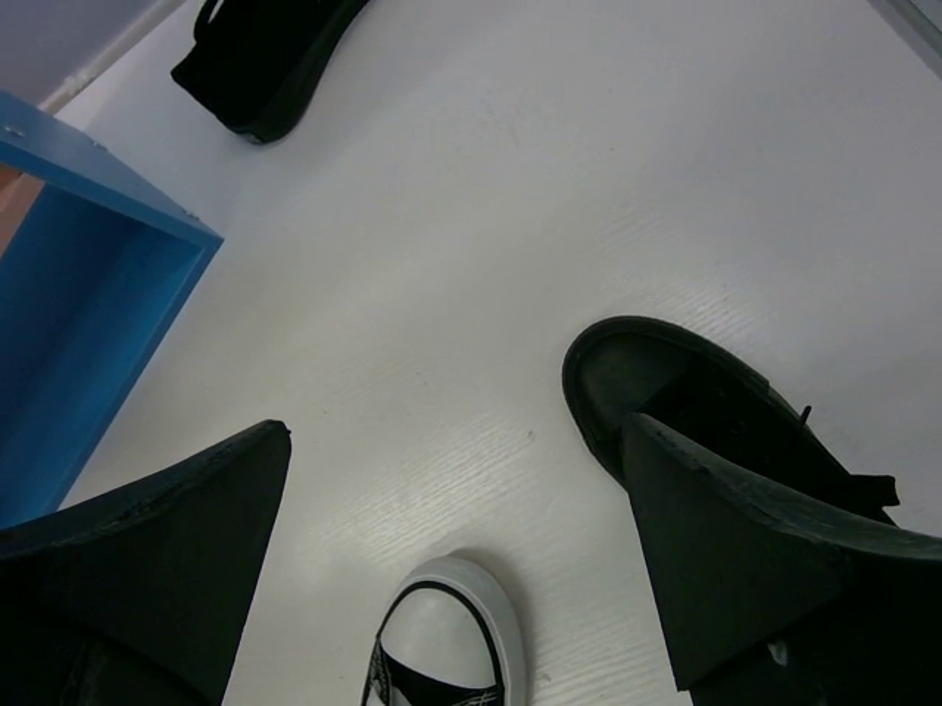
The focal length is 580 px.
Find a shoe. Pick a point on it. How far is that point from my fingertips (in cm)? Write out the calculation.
Where the fingertips would meet: pixel (453, 432), depth ≈ 14.9 cm
Shoe: pixel (449, 643), depth ≈ 30.0 cm
Forward = object depth - fingertip depth = 30.0 - 14.9 = 15.1 cm
Right of the fingertips ≈ -0.7 cm
Down from the fingertips ≈ 13.0 cm
Distance = √(forward² + right² + down²) = √(15.1² + (-0.7)² + 13.0²) = 19.9 cm
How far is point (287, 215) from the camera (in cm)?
42.0
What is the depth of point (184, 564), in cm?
9.6
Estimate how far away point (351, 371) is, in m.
0.385
